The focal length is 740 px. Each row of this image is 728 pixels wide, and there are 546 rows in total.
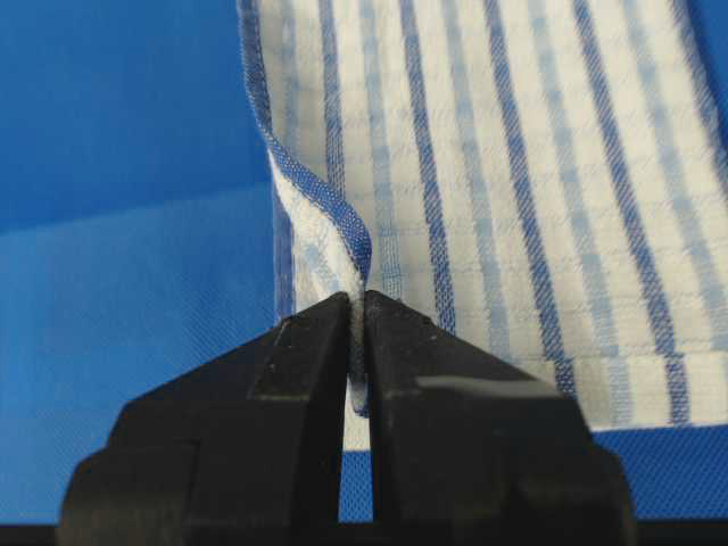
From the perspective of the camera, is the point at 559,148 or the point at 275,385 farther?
the point at 559,148

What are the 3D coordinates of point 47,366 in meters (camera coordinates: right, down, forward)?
(-0.099, 0.027, 0.235)

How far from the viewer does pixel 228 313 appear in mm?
225

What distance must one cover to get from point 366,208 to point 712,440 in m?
0.11

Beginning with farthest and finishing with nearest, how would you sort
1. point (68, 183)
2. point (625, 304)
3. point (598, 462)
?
point (68, 183) → point (625, 304) → point (598, 462)

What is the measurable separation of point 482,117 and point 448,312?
0.06 metres

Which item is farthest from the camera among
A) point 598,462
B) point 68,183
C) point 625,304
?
point 68,183

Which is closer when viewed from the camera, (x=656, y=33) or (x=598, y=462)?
(x=598, y=462)

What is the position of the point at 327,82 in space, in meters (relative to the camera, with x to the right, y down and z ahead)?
(-0.010, -0.065, 0.238)

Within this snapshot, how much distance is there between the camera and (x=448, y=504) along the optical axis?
7.8 centimetres

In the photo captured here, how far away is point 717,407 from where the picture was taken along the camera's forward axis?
18.5cm

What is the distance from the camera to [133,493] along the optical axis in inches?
3.07

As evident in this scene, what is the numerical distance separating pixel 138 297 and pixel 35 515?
0.07 metres

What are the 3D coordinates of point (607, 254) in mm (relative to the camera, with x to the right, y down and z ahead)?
(68, -8, 203)

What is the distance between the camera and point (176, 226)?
23.7 centimetres

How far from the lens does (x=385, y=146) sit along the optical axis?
22.6cm

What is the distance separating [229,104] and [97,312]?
0.263ft

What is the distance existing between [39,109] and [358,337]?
0.18m

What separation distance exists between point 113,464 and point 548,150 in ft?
0.56

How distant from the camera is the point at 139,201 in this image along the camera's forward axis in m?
0.24

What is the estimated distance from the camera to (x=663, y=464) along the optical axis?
0.19 meters

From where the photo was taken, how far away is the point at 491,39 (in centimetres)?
22.8

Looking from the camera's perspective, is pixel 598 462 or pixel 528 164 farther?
pixel 528 164
